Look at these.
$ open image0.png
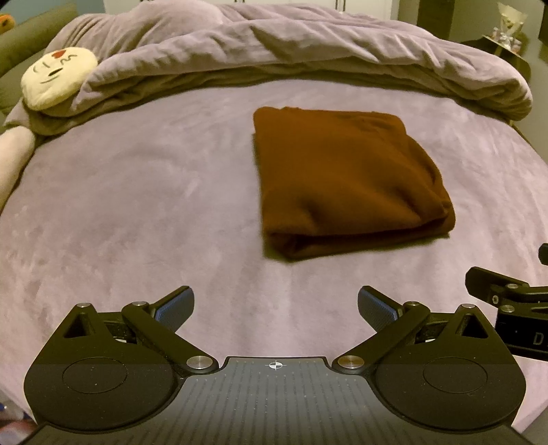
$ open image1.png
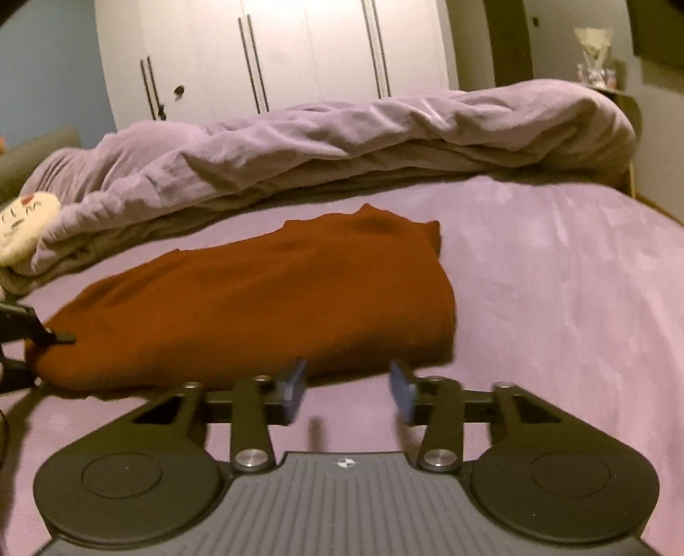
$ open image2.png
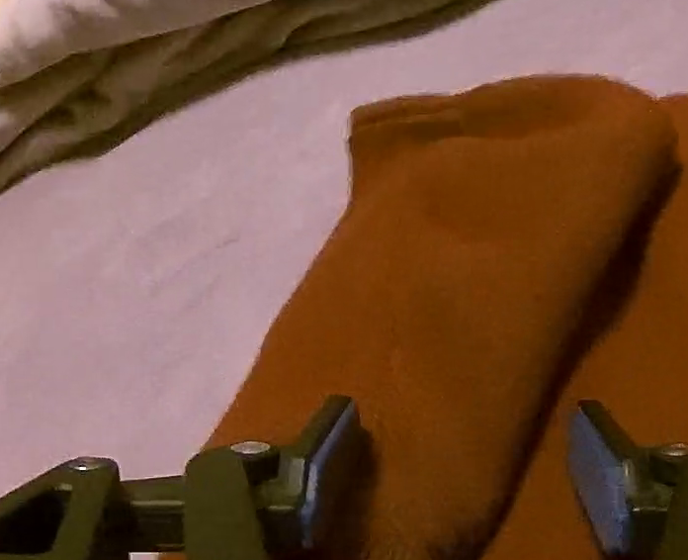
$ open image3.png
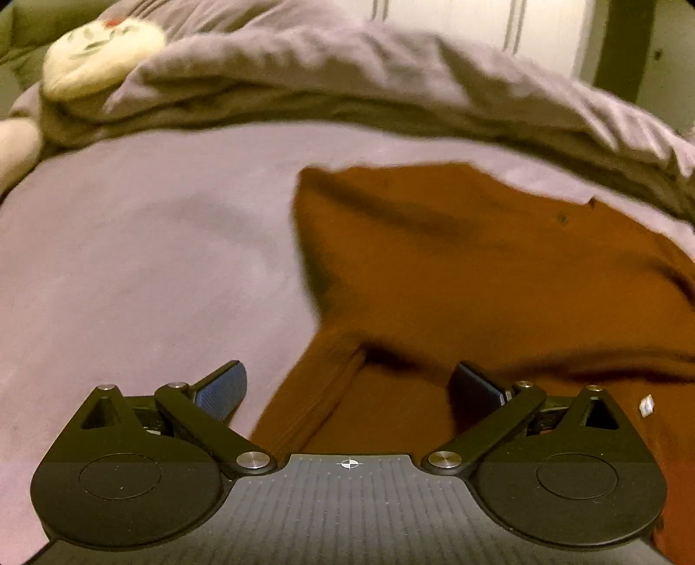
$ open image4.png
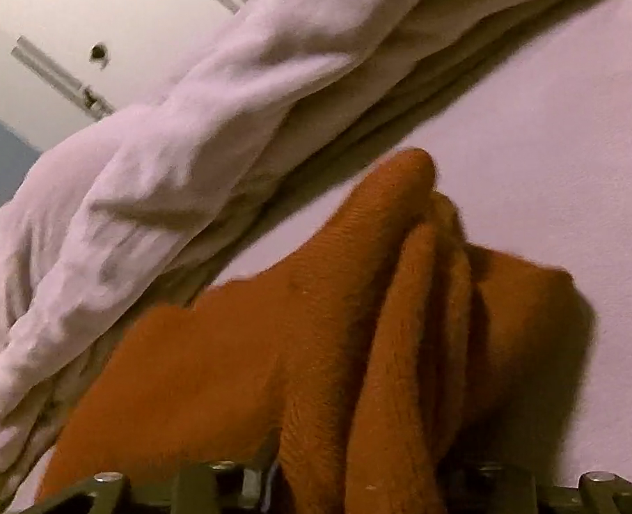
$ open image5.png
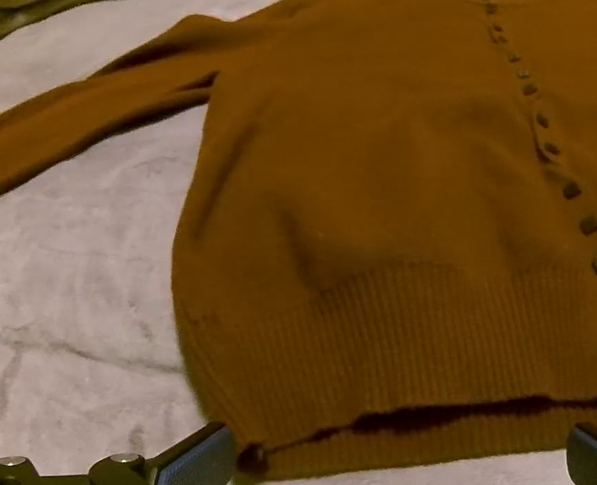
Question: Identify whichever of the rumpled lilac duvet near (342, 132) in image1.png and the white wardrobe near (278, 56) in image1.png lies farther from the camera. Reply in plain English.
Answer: Out of the rumpled lilac duvet near (342, 132) in image1.png and the white wardrobe near (278, 56) in image1.png, the one further from the camera is the white wardrobe.

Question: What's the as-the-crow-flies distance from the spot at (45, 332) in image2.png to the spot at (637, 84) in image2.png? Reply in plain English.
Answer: The 3D distance between the spot at (45, 332) in image2.png and the spot at (637, 84) in image2.png comes to 0.357m.

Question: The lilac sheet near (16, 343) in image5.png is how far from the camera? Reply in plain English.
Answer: The z-distance from the camera to the lilac sheet near (16, 343) in image5.png is 0.274m.

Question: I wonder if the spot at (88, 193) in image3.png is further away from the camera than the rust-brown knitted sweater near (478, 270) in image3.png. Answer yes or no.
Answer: yes

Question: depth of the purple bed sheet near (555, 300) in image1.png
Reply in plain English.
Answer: In camera coordinates, the purple bed sheet near (555, 300) in image1.png has a depth of 0.218m.

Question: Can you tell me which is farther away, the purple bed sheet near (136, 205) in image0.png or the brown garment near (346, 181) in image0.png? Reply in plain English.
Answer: For the purple bed sheet near (136, 205) in image0.png versus the brown garment near (346, 181) in image0.png, the deeper object is the purple bed sheet.

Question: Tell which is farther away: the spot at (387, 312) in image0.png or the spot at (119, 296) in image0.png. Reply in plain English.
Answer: When the spot at (387, 312) in image0.png and the spot at (119, 296) in image0.png are compared by camera distance, the farther is the spot at (119, 296) in image0.png.

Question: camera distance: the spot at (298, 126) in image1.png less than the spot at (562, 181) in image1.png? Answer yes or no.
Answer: no

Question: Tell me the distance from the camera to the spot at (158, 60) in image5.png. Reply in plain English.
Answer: The estimated depth of the spot at (158, 60) in image5.png from the camera is 0.467m.

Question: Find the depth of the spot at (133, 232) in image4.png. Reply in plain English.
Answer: The distance from the camera to the spot at (133, 232) in image4.png is 0.516m.

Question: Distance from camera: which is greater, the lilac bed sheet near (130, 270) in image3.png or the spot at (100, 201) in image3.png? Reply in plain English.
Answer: Of the pair the lilac bed sheet near (130, 270) in image3.png and the spot at (100, 201) in image3.png, the one farther out is the spot at (100, 201) in image3.png.

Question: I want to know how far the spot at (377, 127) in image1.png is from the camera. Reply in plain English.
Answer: The photo places the spot at (377, 127) in image1.png at a depth of 0.460m.

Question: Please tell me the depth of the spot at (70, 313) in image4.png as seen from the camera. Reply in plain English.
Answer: The camera is separated from the spot at (70, 313) in image4.png by 0.568m.

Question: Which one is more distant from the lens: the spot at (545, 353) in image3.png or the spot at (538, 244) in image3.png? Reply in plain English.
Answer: Of the spot at (545, 353) in image3.png and the spot at (538, 244) in image3.png, the one with the larger depth is the spot at (538, 244) in image3.png.

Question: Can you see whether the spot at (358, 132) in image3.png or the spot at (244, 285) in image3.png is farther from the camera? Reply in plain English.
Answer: Of the spot at (358, 132) in image3.png and the spot at (244, 285) in image3.png, the more distant from the viewpoint is the spot at (358, 132) in image3.png.

